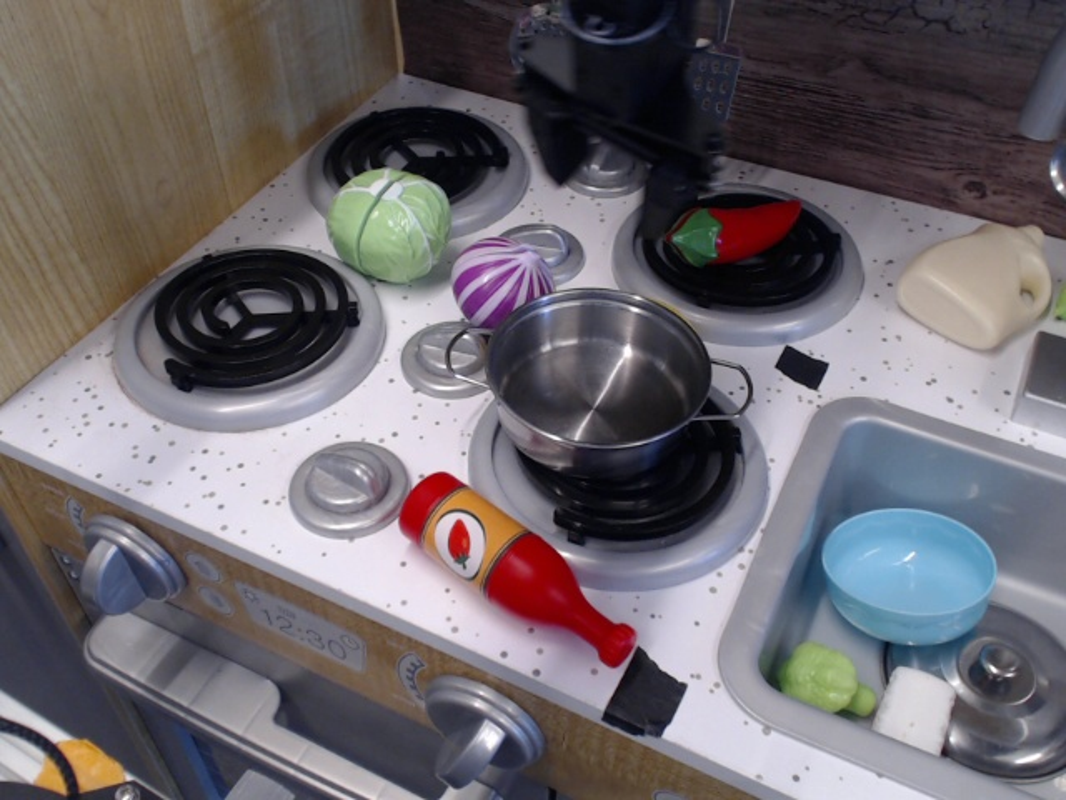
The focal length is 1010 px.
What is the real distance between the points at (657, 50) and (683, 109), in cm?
2.7
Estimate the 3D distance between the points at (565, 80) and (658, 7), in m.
0.06
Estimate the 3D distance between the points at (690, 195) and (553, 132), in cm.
6.7
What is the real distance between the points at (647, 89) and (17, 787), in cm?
31.8
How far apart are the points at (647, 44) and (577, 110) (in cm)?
5.9
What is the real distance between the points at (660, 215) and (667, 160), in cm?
2.9
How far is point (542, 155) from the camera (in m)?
0.46
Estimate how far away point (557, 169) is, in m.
0.47
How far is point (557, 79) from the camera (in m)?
0.42
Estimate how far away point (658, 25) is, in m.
0.37
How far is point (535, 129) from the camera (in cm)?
44.6
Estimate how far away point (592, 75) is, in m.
0.40
